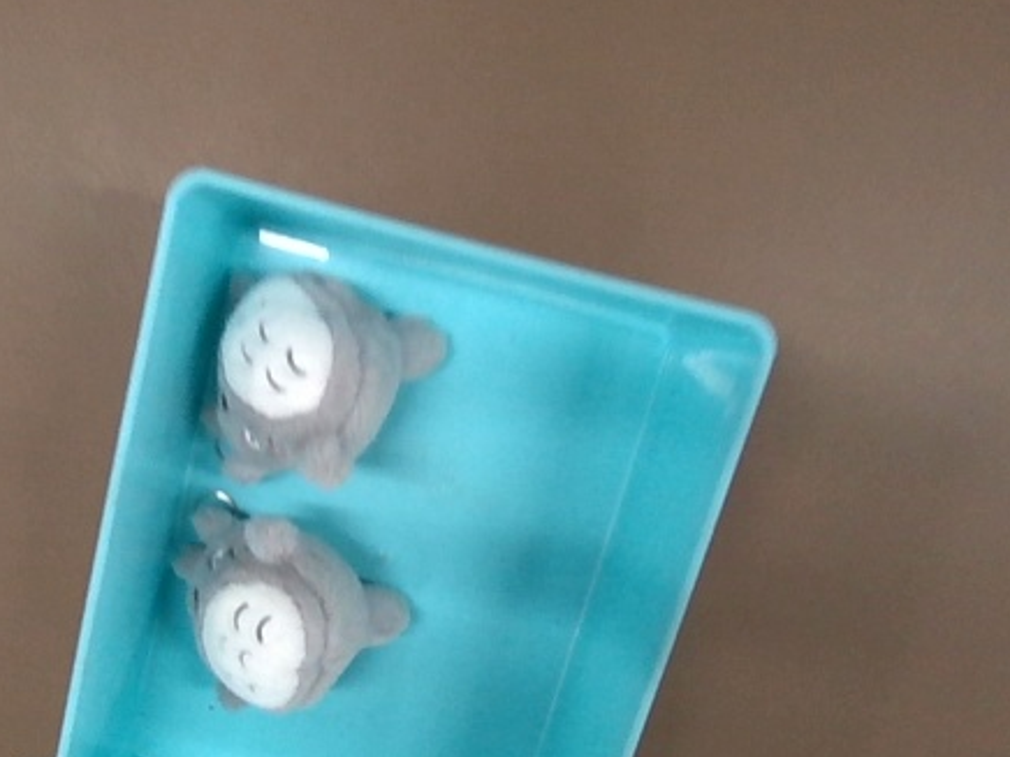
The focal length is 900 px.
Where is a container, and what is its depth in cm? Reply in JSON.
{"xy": [656, 517], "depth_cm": 41.3}
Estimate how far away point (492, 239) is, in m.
0.434
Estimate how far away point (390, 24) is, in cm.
41.2
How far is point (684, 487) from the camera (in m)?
0.391
